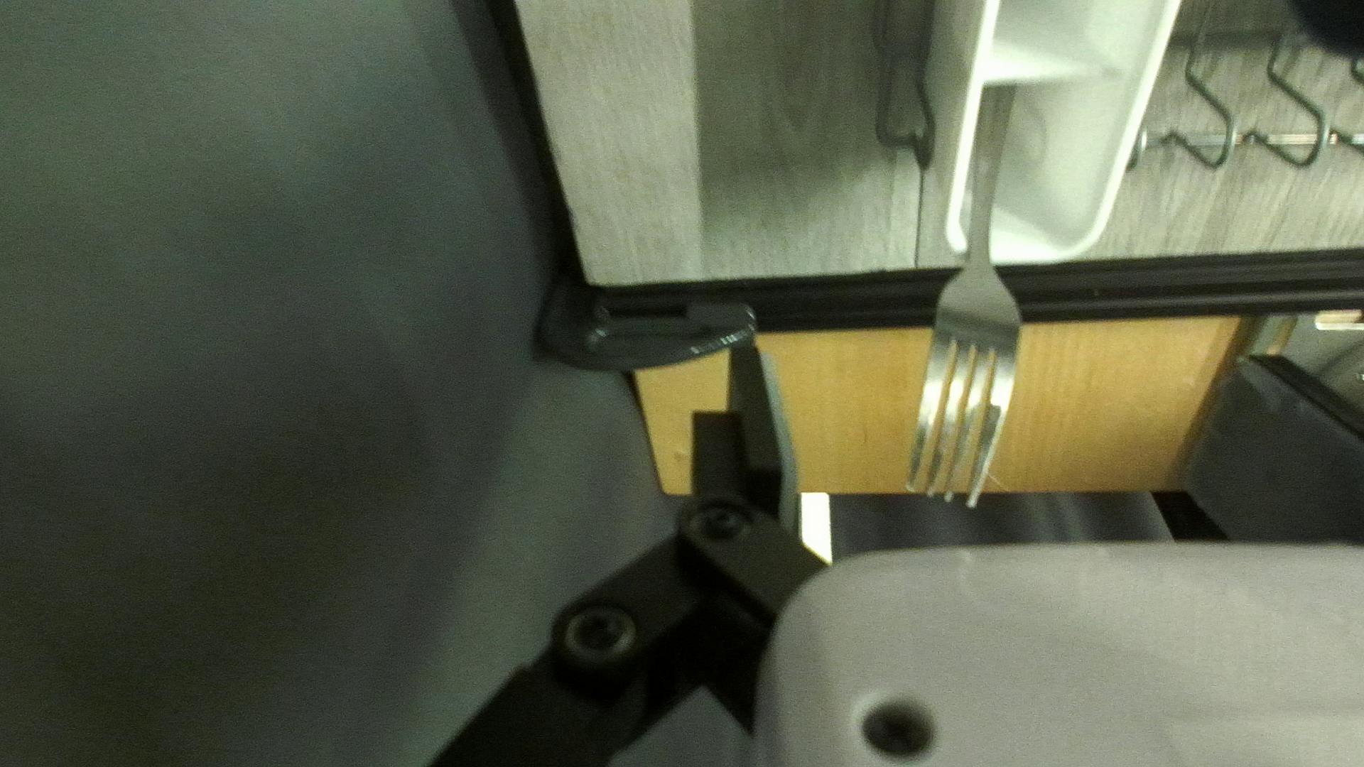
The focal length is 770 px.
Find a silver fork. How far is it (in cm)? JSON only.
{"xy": [973, 352], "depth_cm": 20.5}
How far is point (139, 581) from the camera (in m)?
0.155
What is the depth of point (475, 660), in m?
0.262
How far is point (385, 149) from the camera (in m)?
0.250
